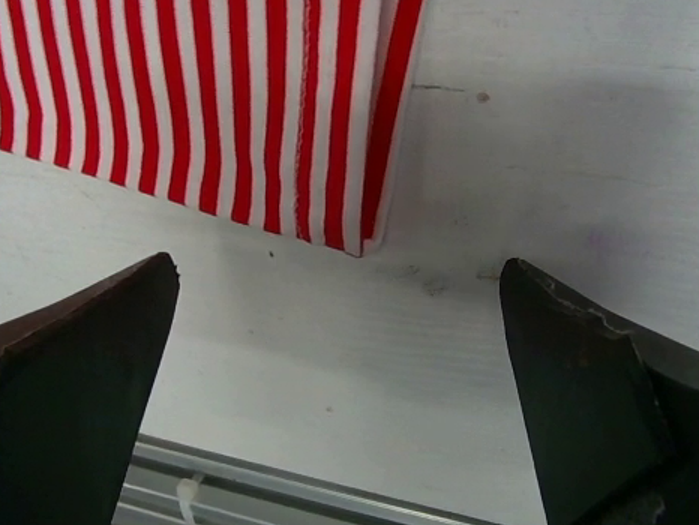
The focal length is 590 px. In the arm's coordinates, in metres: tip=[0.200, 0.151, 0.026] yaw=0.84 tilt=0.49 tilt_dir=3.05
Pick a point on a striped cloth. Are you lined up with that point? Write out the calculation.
Striped cloth: pixel (176, 20)
Where the gripper would land: (353, 247)
Offset right in the image ≈ -0.045 m
Offset up in the image ≈ 0.058 m
Image right, in the arm's axes = (cos(yaw), sin(yaw)) = (cos(0.84), sin(0.84)) = (0.667, 0.745)
Image up, in the arm's axes = (-sin(yaw), cos(yaw)) = (-0.745, 0.667)
Move = offset right * image right + offset up * image up = -0.045 * (0.667, 0.745) + 0.058 * (-0.745, 0.667) = (-0.073, 0.005) m
Target = tip + move = (0.200, 0.151) + (-0.073, 0.005) = (0.127, 0.156) m
Length of the move = sqrt((-0.073)^2 + 0.005^2) = 0.073 m
Lined up (within 0.02 m)? 0.073 >= 0.02, so no
